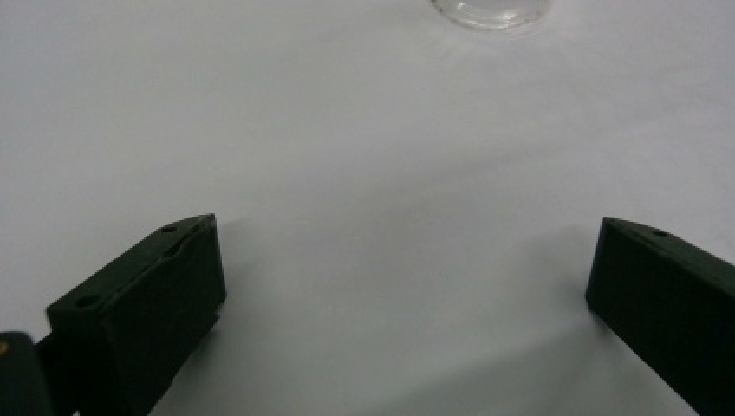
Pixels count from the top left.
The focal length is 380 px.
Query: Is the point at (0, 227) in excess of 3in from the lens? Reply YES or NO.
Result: YES
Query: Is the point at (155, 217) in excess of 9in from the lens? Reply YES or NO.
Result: NO
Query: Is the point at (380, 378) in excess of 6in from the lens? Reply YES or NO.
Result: NO
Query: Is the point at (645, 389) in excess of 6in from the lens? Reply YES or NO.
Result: NO
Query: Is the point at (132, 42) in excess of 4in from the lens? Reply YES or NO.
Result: YES
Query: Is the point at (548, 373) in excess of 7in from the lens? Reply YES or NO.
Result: NO
